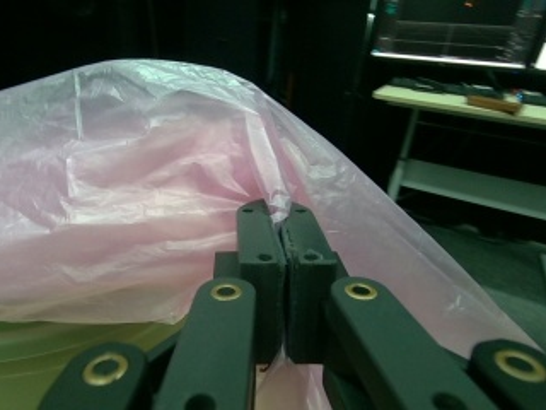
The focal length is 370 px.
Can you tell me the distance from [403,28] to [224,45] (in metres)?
0.793

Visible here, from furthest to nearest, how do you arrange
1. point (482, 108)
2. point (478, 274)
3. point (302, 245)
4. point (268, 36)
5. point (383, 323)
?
point (268, 36)
point (478, 274)
point (482, 108)
point (302, 245)
point (383, 323)

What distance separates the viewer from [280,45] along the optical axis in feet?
6.445

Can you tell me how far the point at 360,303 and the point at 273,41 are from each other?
2.059 meters

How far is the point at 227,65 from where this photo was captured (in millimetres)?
1519

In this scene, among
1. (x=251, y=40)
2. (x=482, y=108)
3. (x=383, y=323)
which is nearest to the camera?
(x=383, y=323)

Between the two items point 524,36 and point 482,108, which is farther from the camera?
point 524,36

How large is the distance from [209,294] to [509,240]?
7.496ft

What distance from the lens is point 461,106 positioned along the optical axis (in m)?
1.339

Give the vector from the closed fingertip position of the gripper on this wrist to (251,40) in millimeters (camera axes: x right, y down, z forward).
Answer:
(-87, -675, 1388)

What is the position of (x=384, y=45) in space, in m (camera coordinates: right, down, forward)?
(0.497, -0.715, 1.703)

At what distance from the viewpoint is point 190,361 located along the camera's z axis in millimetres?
52

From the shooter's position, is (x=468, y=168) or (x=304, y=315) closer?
(x=304, y=315)

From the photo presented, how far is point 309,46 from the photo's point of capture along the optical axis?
1.817 metres

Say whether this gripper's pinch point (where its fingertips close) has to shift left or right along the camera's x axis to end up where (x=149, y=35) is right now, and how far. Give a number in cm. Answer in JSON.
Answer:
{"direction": "left", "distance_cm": 46.1}

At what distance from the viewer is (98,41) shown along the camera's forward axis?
1285 mm

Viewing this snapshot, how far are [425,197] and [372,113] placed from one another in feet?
2.079

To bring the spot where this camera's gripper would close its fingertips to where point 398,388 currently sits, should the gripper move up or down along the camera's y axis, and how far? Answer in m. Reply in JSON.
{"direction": "down", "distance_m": 0.017}

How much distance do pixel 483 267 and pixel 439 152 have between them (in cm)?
56.9

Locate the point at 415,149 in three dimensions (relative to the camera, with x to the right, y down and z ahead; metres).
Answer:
(0.699, -0.274, 1.896)

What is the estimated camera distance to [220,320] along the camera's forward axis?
0.062 meters

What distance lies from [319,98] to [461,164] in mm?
757

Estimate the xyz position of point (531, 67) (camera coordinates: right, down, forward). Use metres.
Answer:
(1.019, -0.545, 1.553)

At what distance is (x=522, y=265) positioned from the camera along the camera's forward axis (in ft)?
5.931

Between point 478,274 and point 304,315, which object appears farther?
point 478,274

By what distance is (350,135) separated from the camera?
65.72 inches

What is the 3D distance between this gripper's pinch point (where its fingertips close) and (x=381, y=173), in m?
1.944
